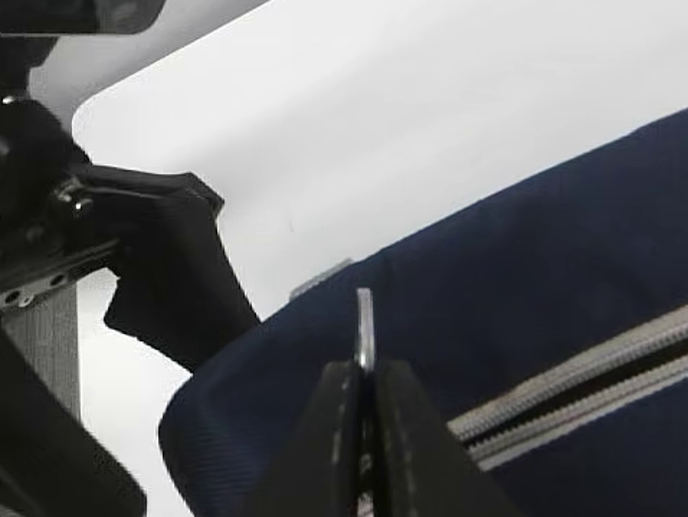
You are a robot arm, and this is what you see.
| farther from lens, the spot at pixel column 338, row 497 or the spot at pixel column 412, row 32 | The spot at pixel column 412, row 32 |
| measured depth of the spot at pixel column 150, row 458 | 45.8 cm |
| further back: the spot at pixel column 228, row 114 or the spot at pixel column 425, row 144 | The spot at pixel column 228, row 114 |
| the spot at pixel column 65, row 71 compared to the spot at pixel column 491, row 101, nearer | The spot at pixel column 491, row 101 |
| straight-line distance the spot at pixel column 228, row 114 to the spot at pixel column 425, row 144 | 21.7 cm |
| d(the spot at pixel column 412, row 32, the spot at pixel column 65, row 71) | 39.5 cm |
